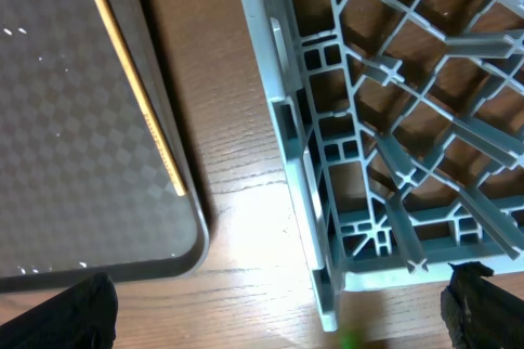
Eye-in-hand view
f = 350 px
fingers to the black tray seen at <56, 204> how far About 30.5cm.
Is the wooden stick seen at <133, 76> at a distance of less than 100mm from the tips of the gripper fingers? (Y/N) N.
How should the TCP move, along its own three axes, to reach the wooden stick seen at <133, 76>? Left: 10.9cm, up: 2.8cm and forward: 20.4cm.
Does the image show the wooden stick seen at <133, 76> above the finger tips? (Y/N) Y.
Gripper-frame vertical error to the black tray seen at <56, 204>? Down: 8.9cm.
